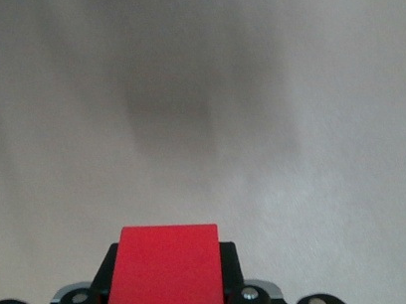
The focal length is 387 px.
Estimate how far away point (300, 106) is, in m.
0.235
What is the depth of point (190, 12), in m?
0.236
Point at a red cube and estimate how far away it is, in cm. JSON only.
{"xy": [167, 269], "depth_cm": 12.4}
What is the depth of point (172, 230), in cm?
13.8
